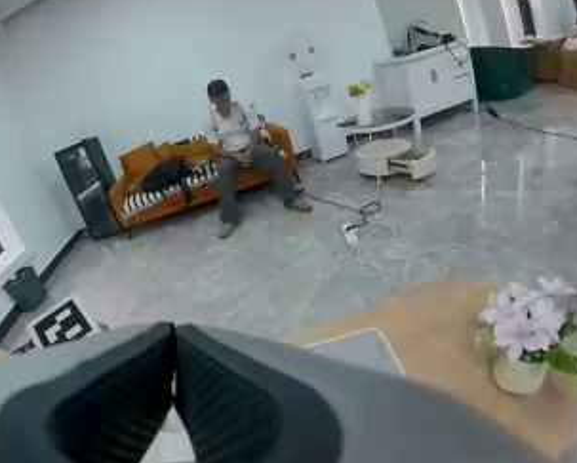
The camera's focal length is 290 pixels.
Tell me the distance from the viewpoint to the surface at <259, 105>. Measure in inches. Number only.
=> 115.6
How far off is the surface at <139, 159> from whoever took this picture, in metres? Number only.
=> 2.619
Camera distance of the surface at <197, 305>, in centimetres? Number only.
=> 159.6
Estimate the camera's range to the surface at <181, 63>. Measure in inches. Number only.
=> 97.8
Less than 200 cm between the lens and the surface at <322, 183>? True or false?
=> False.
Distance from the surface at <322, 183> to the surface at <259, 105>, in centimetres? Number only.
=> 110.6
